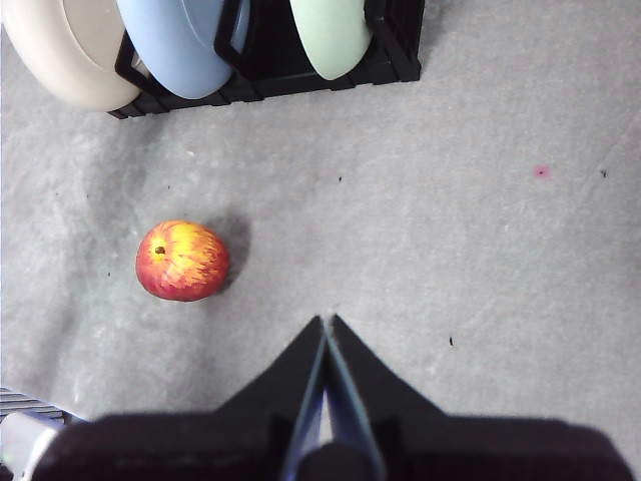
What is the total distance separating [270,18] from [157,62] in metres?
0.157

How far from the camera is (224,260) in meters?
0.413

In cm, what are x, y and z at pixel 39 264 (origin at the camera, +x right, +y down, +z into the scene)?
(-37.6, 3.2, 59.1)

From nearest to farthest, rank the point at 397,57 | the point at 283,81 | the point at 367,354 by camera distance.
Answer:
1. the point at 367,354
2. the point at 397,57
3. the point at 283,81

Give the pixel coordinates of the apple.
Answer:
(182, 261)

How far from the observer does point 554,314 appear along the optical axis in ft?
0.949

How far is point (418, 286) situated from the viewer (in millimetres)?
336

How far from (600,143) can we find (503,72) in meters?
0.090

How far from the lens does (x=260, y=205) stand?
0.430 m

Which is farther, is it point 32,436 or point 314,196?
point 32,436

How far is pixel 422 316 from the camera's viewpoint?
329 mm

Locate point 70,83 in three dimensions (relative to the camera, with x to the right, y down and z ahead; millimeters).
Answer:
(-247, -149, 434)

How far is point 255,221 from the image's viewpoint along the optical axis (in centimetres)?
42.9

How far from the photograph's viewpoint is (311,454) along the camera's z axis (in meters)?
0.078

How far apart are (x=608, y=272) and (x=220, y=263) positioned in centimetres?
29.7

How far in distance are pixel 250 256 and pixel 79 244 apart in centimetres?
27.0

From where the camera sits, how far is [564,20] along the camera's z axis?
331 millimetres

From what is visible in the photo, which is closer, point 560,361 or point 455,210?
point 560,361
